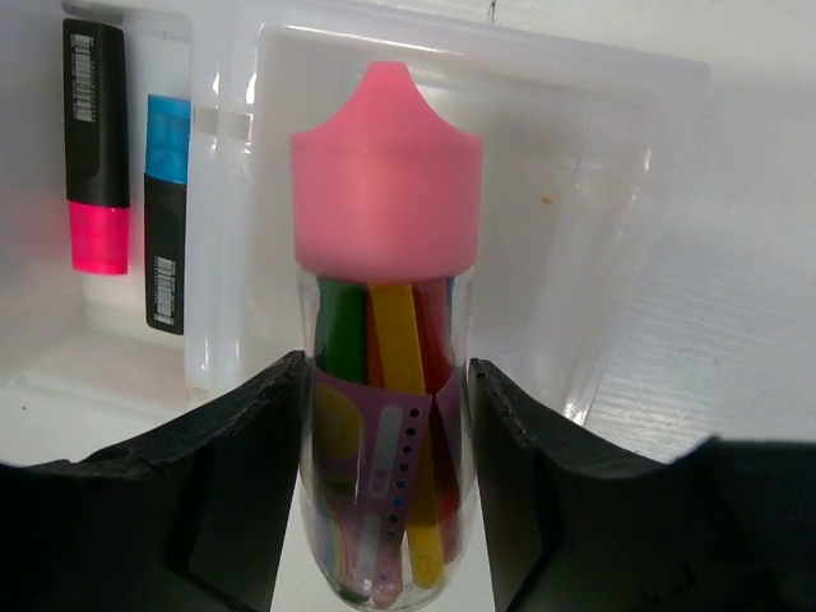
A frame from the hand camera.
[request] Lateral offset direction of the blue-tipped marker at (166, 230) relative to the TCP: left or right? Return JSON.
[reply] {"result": "left"}
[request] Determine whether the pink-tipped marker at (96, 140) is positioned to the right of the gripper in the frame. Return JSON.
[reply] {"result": false}
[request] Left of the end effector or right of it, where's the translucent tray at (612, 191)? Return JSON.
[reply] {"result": "right"}
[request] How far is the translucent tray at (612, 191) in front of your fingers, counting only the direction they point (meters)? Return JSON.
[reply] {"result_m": 0.082}
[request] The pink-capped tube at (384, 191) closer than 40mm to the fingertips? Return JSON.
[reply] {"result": false}
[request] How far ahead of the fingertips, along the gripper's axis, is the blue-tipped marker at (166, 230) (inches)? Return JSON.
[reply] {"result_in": 3.2}
